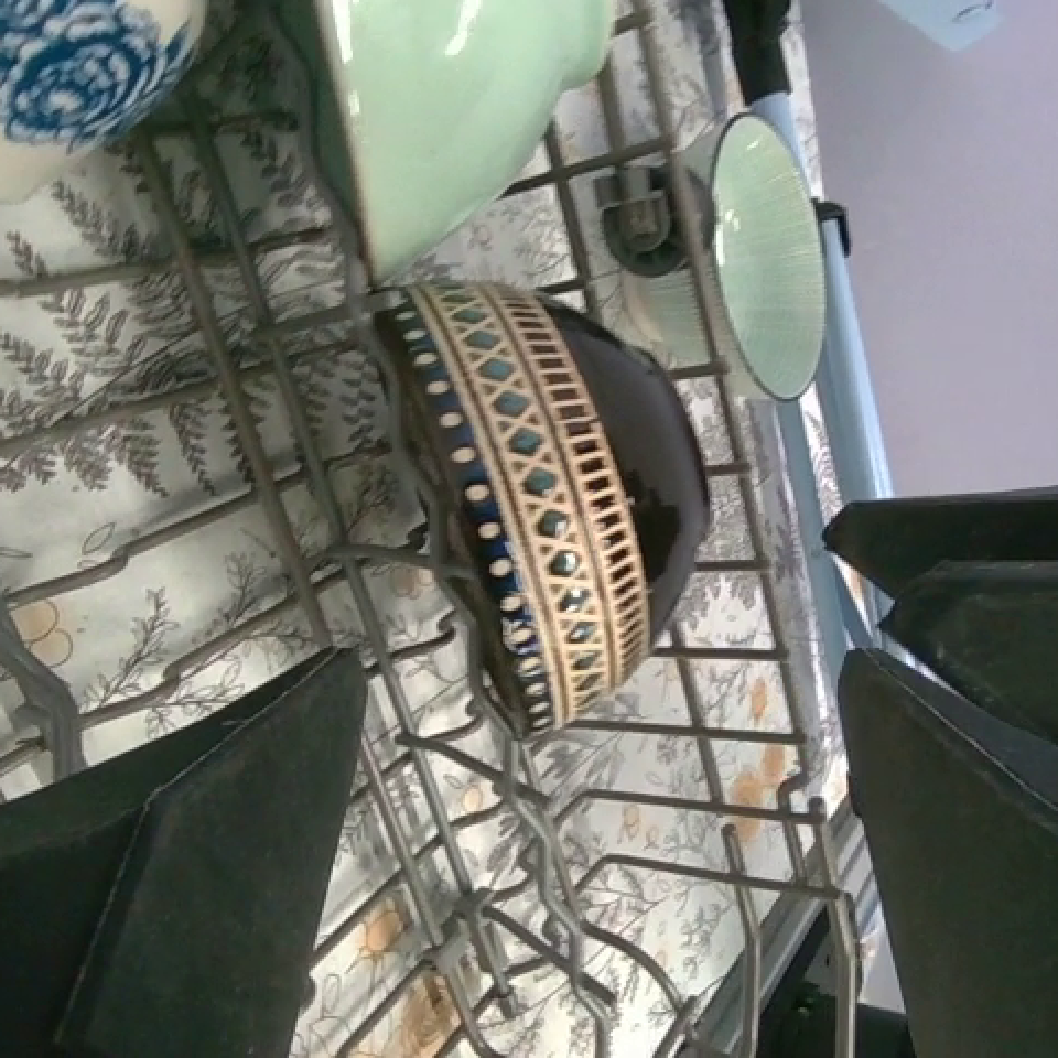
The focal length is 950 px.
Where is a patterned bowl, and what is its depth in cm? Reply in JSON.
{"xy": [547, 413], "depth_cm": 18.4}
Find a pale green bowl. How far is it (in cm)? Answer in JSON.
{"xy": [441, 76], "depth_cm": 16.5}
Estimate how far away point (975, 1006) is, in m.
0.095
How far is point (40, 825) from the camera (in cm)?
7.7
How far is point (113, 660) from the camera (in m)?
0.208
